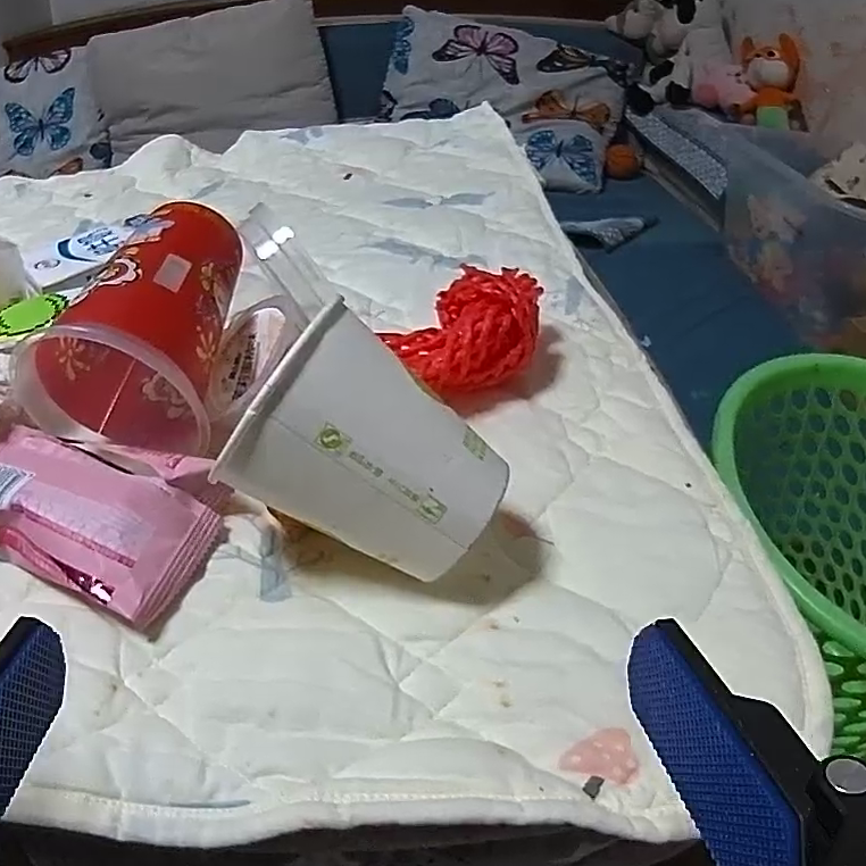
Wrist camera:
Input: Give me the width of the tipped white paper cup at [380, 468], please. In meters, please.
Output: 0.057 m
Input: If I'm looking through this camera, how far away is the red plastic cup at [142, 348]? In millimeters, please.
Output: 249 mm
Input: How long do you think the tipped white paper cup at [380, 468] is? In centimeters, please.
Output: 8.7 cm
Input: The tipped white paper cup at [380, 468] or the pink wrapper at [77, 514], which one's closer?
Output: the tipped white paper cup
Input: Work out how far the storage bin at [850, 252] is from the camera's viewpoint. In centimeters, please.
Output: 78.4 cm
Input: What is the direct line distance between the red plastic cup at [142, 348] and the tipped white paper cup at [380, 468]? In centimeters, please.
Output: 10.1 cm
